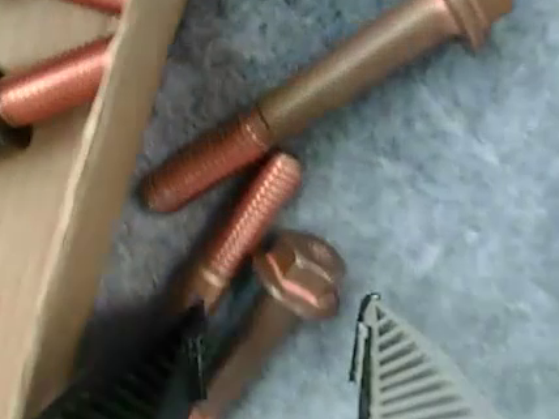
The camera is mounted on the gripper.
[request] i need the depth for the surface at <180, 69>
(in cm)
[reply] 11.8 cm
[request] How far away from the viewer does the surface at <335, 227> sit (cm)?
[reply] 12.8 cm
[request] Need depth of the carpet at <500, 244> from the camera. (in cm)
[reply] 12.8 cm
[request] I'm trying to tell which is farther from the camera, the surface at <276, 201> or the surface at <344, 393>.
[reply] the surface at <344, 393>
